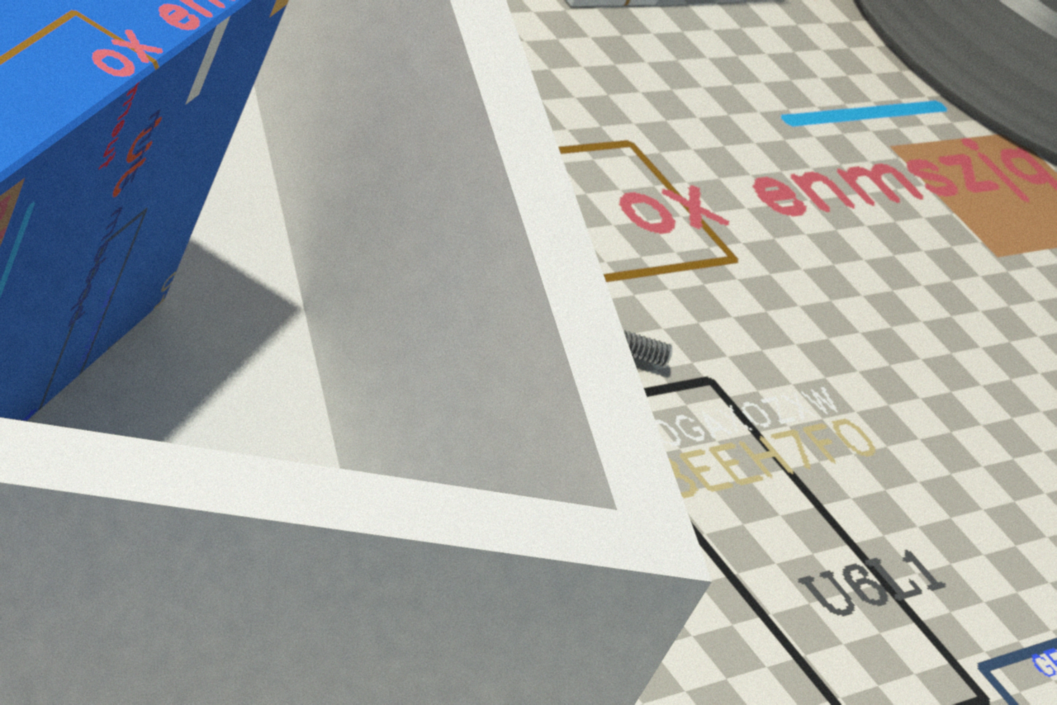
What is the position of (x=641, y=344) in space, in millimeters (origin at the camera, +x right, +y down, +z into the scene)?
(22, -2, 511)

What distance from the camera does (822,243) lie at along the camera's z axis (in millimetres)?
579

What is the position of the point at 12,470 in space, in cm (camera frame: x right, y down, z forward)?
(-6.1, 1.4, 31.1)

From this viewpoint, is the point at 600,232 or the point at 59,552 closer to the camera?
the point at 59,552

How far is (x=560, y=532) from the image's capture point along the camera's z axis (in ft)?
1.128

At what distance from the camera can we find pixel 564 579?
342mm

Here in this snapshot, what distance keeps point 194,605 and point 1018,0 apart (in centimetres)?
36.6

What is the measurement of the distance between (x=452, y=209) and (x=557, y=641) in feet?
0.316

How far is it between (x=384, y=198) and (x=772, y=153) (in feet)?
0.559

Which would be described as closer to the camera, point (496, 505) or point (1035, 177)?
point (496, 505)

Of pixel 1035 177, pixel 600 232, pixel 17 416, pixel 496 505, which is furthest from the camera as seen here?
pixel 1035 177

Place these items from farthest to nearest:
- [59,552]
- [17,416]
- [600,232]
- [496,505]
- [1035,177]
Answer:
1. [1035,177]
2. [600,232]
3. [17,416]
4. [496,505]
5. [59,552]

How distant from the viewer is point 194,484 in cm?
32.2

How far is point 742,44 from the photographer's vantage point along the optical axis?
24.99 inches

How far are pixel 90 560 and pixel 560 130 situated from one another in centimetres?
26.7

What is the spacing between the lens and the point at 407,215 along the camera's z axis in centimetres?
44.0

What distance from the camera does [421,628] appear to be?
343 millimetres

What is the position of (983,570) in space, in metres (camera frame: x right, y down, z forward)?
(0.089, 0.043, 0.509)

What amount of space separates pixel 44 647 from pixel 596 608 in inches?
2.85

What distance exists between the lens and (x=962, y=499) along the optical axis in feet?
1.722

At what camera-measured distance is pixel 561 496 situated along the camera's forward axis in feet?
1.209

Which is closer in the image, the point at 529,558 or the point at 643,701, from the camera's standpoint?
the point at 529,558

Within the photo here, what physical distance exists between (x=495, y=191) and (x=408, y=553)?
0.299 feet
